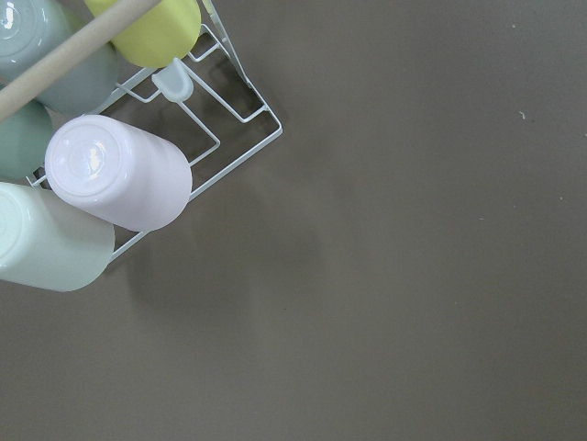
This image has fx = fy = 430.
Measured point to point, the mug rack @ (171, 81) and pixel (400, 251) are 247mm apart.
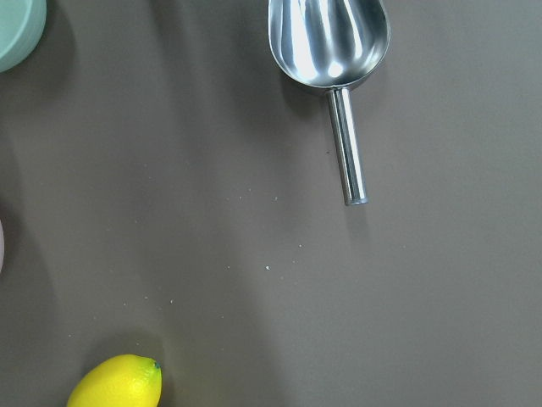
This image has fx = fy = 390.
Measured point to point, pixel (235, 288) and the polished metal scoop @ (330, 51) are 230mm apart.
